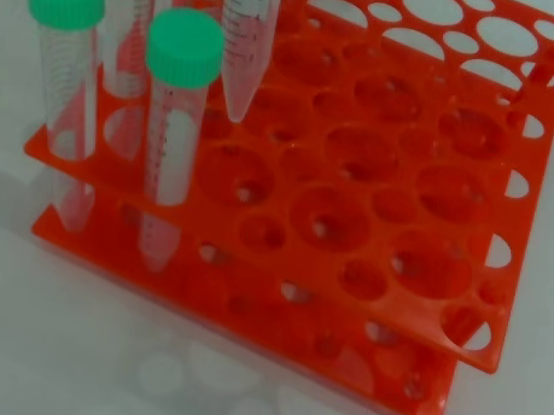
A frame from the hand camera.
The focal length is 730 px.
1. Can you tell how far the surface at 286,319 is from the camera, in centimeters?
27 cm
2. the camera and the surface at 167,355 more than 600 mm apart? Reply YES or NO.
NO
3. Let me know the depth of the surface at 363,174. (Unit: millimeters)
278 mm
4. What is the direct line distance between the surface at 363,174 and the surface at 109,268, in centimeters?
10 cm
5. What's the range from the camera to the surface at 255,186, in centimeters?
26 cm
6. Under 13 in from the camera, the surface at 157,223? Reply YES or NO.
YES
